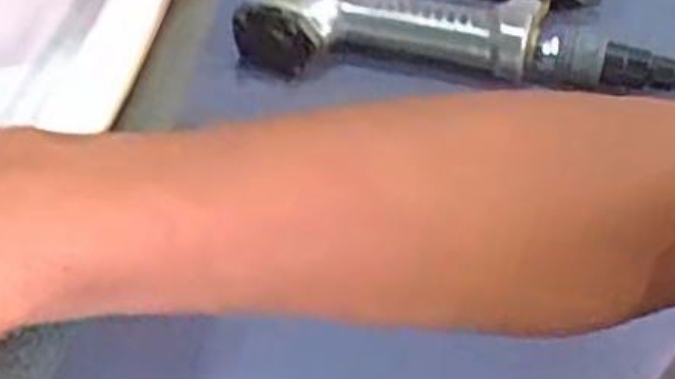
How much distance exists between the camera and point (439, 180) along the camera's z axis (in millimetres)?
277

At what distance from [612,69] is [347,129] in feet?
0.991

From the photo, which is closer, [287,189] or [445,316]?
[287,189]

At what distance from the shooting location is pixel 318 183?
0.892 feet

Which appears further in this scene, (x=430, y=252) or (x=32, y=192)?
(x=430, y=252)

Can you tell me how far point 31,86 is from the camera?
1.141ft

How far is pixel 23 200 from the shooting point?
0.235 m

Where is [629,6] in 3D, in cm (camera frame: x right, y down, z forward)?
(18.2, -11.4, 60.0)

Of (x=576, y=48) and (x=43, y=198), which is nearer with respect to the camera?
(x=43, y=198)

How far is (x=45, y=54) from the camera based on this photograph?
35.4cm

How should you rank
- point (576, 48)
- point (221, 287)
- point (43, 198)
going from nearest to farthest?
point (43, 198), point (221, 287), point (576, 48)

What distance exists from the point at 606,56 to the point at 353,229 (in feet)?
1.031

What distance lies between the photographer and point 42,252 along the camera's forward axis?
9.06 inches

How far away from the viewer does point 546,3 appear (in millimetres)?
570

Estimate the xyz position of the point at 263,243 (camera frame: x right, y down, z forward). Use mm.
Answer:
(-20, 14, 264)

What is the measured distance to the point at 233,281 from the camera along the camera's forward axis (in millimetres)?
263

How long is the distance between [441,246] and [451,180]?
1.9 cm

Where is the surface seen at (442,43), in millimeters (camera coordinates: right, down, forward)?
(60, -84, 560)

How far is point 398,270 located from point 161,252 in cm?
7.0

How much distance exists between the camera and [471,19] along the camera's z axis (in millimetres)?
560

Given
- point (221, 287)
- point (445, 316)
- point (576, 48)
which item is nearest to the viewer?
point (221, 287)

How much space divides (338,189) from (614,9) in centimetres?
38.2

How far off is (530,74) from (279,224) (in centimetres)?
32.7
